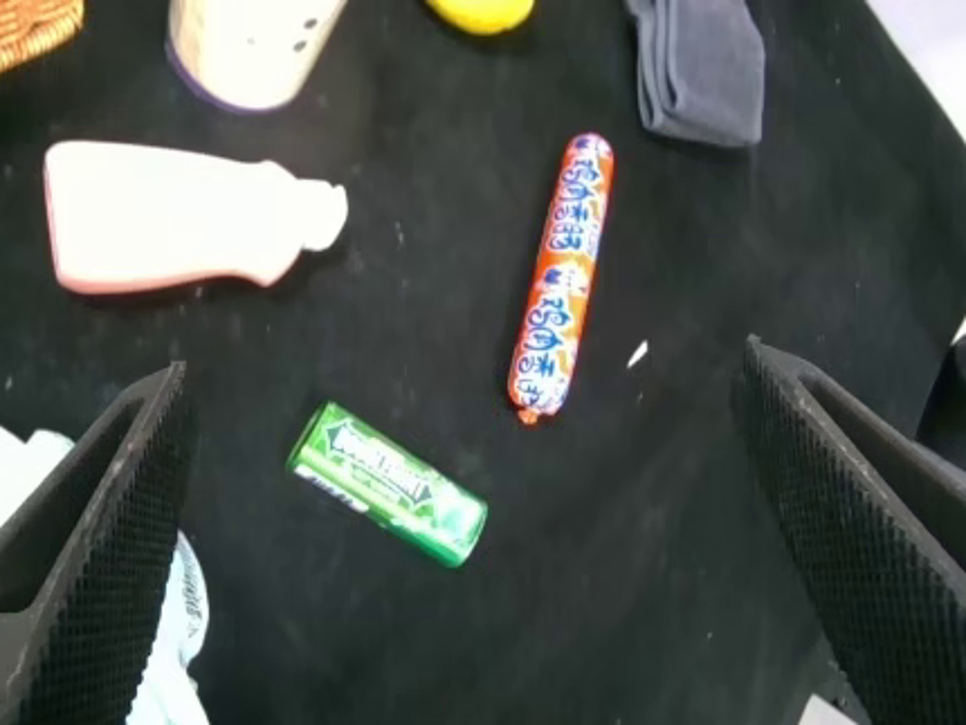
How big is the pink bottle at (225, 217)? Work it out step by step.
Physical size ≈ 11.4 cm
Endpoints: (50, 217), (344, 217)
Size in pixels = 344 - 50 = 294 px
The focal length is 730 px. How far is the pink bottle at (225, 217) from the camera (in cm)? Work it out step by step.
Distance from the camera = focal length × physical size / size in pixels = 730 × 11.4 / 294 = 28.3 cm
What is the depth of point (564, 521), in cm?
33.6
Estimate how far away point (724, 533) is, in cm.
38.1
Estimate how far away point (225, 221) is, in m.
0.275
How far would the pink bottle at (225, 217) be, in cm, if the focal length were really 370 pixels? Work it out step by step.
Distance from the camera = focal length × physical size / size in pixels = 370 × 11.4 / 294 = 14.3 cm
